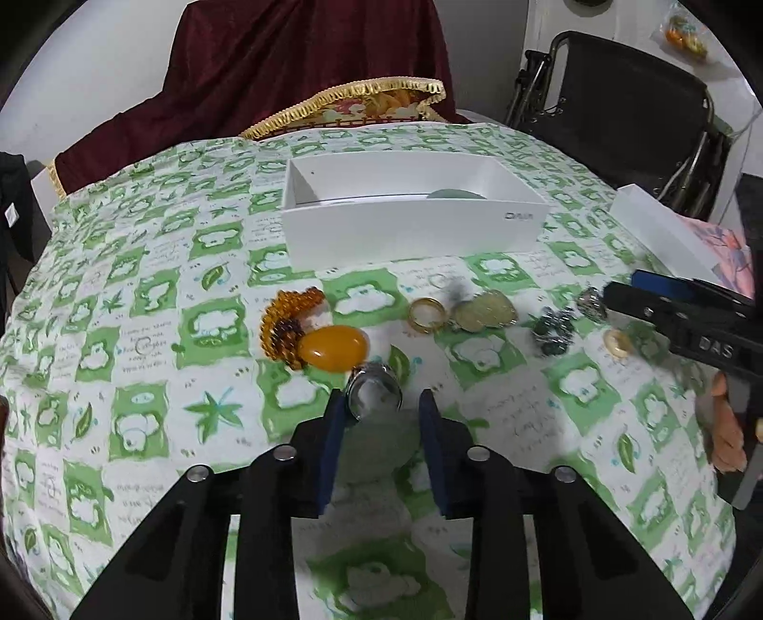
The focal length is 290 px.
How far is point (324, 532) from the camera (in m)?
0.090
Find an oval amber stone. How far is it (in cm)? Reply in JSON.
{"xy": [335, 347], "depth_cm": 13.5}
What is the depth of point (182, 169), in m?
0.309
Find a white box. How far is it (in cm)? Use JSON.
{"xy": [358, 207], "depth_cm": 15.4}
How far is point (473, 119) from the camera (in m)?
0.582
